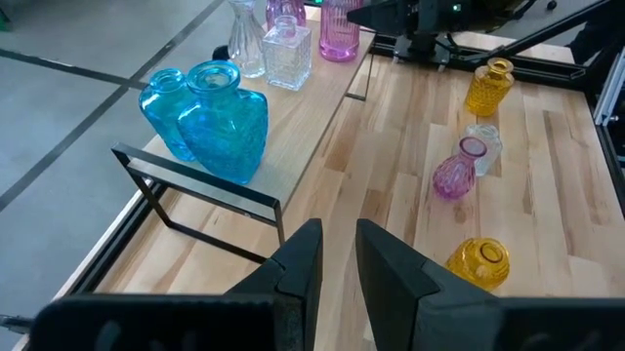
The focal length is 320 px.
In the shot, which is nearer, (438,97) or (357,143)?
(357,143)

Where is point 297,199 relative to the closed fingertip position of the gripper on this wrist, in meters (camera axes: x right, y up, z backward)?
(-0.038, -0.016, -0.407)

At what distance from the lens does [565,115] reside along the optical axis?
644 millimetres

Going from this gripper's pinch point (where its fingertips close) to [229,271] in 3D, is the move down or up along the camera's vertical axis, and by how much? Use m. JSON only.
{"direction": "down", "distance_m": 0.112}

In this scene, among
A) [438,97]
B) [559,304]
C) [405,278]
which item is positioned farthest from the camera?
[438,97]

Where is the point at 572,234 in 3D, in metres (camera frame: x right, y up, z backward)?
(0.398, -0.087, -0.482)

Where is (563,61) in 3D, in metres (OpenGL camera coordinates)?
(0.583, 0.272, -0.731)

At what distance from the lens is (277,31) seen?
1.343 ft

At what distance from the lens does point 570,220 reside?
0.496 m

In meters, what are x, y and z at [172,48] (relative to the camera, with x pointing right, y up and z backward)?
(-1.039, 0.952, -2.298)

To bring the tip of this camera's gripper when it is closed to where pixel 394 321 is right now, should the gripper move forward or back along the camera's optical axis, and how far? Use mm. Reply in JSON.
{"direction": "back", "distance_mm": 39}

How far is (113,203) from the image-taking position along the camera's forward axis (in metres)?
1.483

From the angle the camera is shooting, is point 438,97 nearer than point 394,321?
No

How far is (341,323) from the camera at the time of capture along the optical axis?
1.324 feet

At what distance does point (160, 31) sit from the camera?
2434 millimetres

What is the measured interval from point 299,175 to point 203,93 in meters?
0.145

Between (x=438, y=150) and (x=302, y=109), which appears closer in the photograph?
(x=302, y=109)

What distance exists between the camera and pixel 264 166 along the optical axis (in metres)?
0.369

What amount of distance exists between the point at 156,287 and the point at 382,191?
0.365 metres

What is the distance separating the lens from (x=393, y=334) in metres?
0.072

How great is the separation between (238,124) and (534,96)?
27.10 inches

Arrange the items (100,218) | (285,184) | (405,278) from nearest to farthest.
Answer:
(405,278) < (285,184) < (100,218)

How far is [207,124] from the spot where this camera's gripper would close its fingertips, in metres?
0.211

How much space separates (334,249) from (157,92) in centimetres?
30.6

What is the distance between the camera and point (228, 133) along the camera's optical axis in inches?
11.23

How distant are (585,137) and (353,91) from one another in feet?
1.516

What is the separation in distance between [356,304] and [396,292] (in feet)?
1.246
